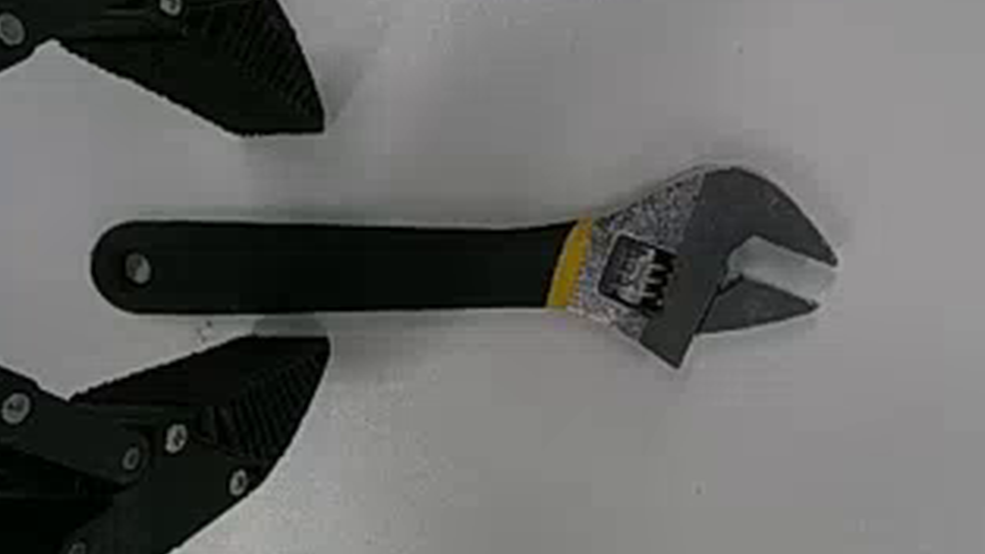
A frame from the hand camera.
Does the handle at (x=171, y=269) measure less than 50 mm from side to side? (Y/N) Y
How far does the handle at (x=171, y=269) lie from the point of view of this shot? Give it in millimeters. 182 mm
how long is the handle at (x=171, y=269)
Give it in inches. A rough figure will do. 5 in
